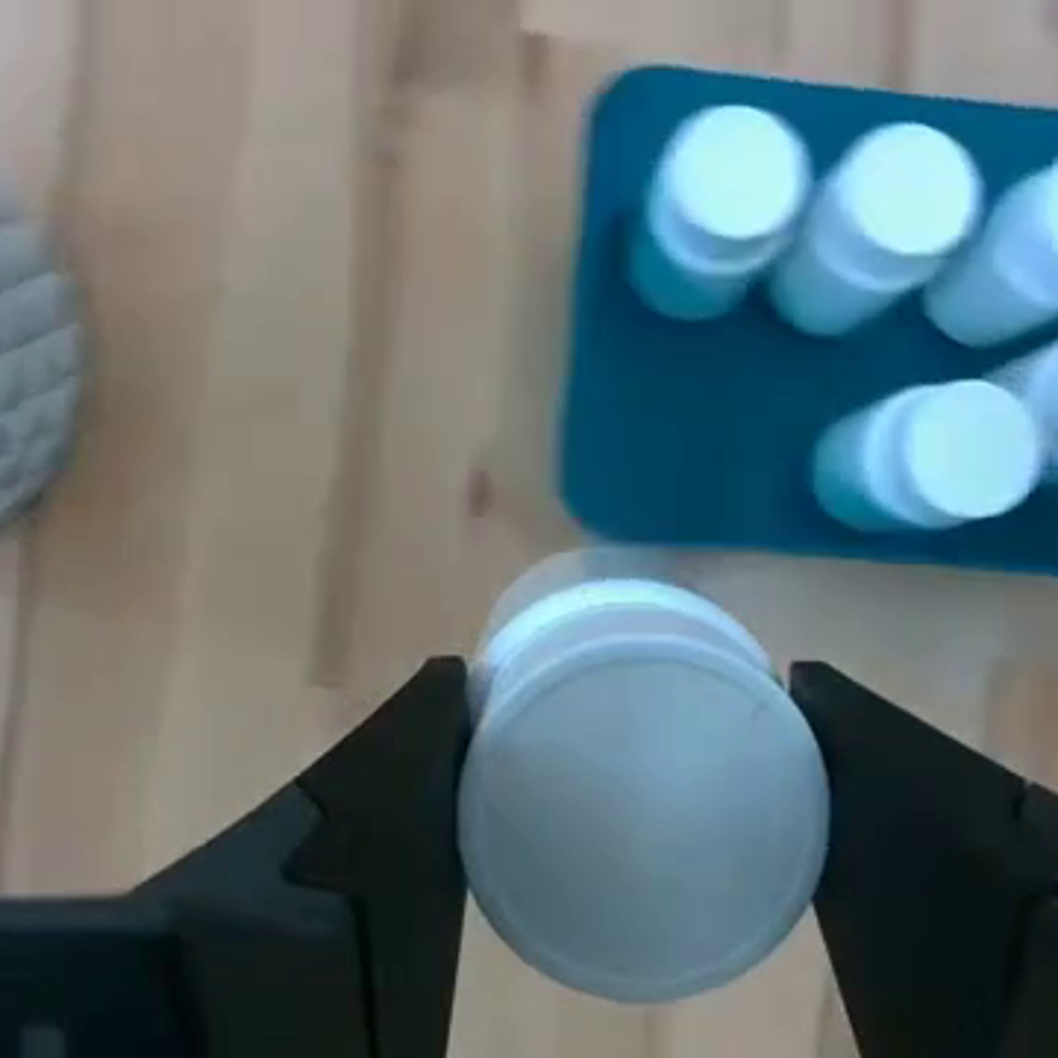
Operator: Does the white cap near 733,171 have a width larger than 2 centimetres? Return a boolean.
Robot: True
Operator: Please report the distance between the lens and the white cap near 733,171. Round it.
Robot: Approx. 24 centimetres
